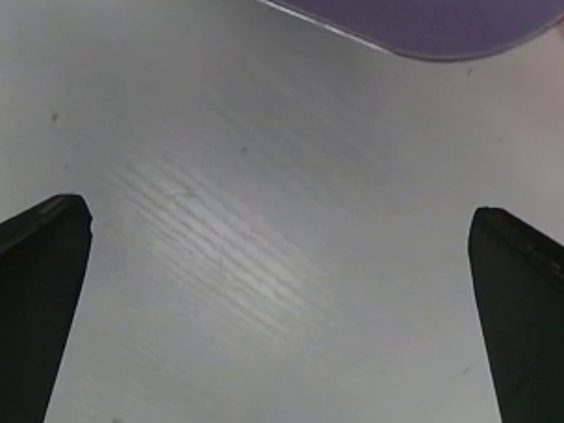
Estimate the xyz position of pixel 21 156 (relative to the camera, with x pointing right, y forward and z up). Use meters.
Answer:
(-0.078, 0.221, 0.017)

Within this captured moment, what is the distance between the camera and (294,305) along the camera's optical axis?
0.273 m

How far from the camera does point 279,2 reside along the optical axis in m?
0.172

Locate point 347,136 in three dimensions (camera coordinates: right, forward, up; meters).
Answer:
(0.022, 0.239, 0.025)

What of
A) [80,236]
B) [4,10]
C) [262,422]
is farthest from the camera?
[262,422]

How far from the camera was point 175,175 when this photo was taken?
0.234 metres

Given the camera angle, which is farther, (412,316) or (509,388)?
(412,316)

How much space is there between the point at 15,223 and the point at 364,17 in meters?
0.106

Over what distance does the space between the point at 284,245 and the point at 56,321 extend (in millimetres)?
127

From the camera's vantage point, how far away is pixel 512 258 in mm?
118

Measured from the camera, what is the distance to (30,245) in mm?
124

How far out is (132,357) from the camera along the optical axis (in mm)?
272

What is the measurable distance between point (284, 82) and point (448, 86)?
5.5 cm

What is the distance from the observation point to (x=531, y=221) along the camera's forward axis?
0.899 feet

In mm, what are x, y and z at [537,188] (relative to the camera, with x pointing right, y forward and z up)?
(94, 266, 9)

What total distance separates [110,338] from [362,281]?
93 millimetres

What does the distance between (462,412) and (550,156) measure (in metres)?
0.127

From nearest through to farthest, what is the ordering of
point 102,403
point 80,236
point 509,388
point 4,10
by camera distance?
point 509,388, point 80,236, point 4,10, point 102,403

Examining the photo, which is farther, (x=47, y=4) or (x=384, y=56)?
(x=384, y=56)

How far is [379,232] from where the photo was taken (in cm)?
26.3

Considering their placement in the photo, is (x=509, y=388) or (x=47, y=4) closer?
(x=509, y=388)

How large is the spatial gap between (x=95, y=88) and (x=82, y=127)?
0.044 ft

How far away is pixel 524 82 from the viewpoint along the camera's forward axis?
240mm
